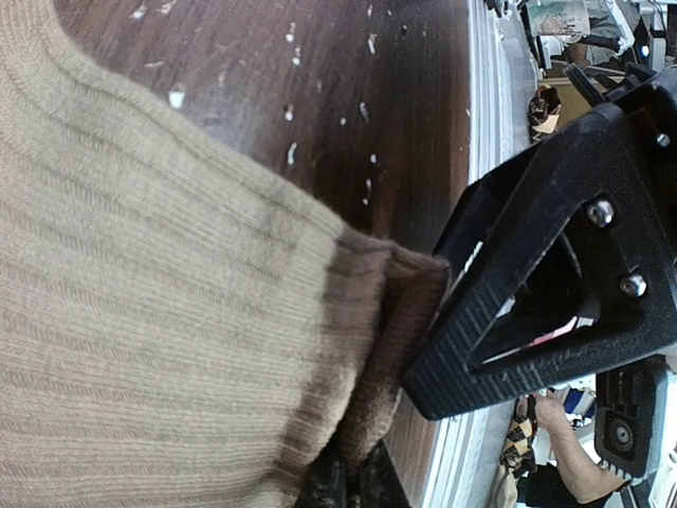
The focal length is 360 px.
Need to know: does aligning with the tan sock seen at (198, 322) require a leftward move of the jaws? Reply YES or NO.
YES.
